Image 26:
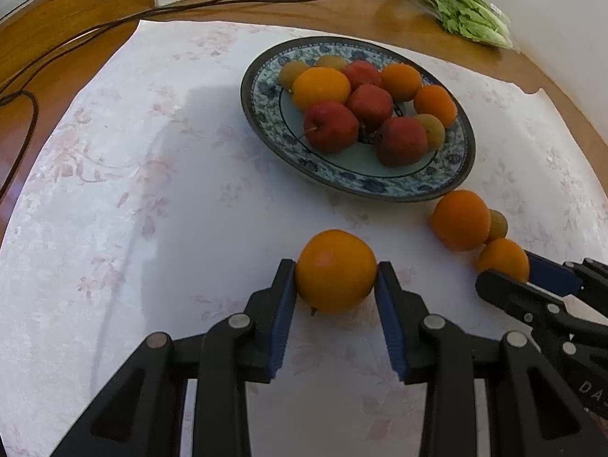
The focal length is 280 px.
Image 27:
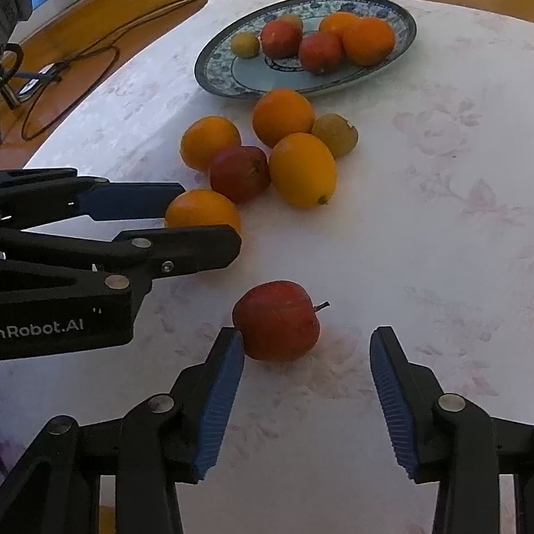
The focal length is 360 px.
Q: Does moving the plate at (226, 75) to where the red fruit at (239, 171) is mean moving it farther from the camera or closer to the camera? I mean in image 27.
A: closer
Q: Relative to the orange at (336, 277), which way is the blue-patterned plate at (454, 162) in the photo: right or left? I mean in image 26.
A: right
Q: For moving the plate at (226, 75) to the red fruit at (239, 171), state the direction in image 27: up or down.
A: down
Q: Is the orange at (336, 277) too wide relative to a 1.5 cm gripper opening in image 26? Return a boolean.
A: True
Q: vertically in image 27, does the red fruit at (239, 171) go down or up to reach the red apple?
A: up
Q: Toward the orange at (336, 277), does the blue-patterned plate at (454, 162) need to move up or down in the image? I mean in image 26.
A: down
